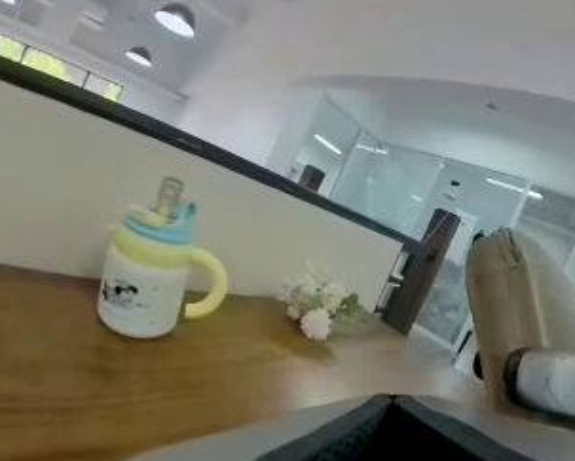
If I'm looking through this camera, how far away is the mug @ (154, 277) (feet)?
1.2
Between the surface at (437, 126) and the surface at (539, 165), which is nearer the lens?
surface at (539, 165)
What's the depth of the surface at (395, 188) in this frame (feet)?
12.5
Range to the surface at (530, 184) (feet)?
8.2
Please tell me whether the surface at (536, 321) or the surface at (473, 425) is farther from the camera.
surface at (536, 321)
what is distance between the surface at (536, 321) and the mug @ (154, 277)
(in feet)
1.3
